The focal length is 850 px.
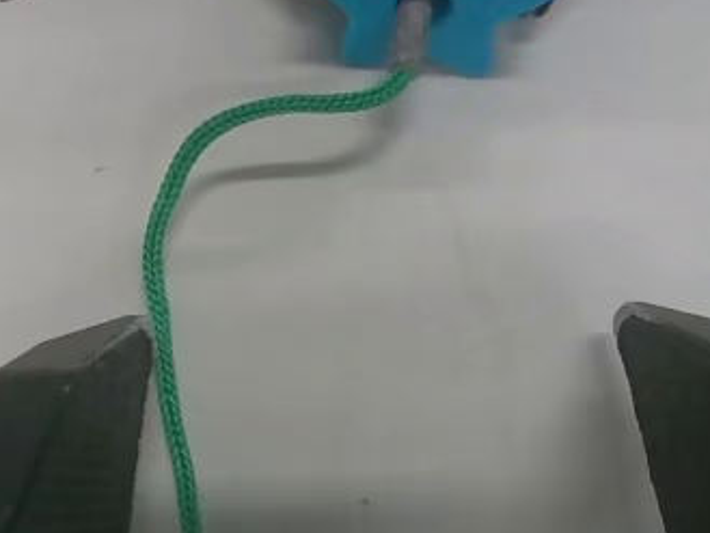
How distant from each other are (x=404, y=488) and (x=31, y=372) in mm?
47

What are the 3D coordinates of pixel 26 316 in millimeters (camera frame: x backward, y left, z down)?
(-106, 42, 6)

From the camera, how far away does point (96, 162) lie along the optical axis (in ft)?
0.38

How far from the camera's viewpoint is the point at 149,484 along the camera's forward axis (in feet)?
0.33

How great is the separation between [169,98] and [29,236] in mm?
28

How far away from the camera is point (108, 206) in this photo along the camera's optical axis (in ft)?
0.37

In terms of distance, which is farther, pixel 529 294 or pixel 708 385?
pixel 529 294

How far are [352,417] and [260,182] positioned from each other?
3.5cm

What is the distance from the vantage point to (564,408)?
0.10m

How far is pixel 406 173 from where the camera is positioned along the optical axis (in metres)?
0.12

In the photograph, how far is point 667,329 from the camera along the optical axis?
3.39 inches

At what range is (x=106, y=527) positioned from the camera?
0.250 feet

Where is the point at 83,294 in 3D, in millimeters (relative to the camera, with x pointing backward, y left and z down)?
(-107, 35, 4)

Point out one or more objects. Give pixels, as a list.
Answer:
- lace (167, 374)

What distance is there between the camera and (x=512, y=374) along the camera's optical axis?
107mm

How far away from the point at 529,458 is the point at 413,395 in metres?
0.02

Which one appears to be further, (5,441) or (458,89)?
(458,89)
